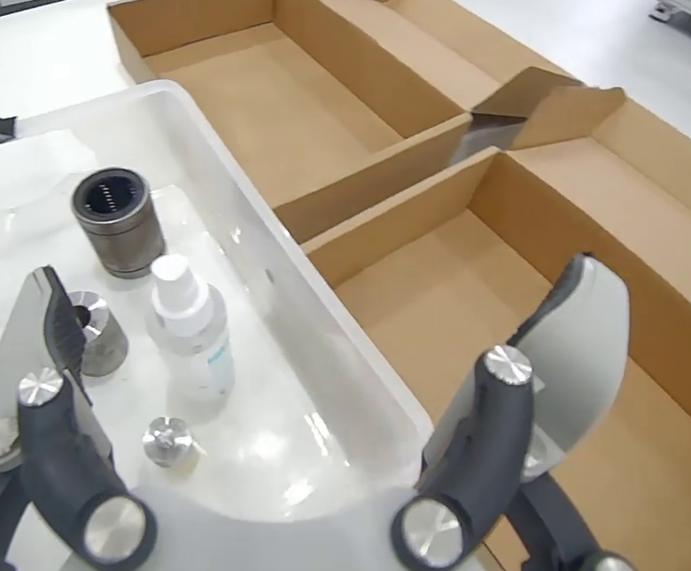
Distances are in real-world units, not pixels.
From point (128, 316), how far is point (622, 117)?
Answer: 52.5 cm
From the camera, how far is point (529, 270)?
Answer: 36.7 cm
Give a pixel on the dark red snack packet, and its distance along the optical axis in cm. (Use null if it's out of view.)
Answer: null
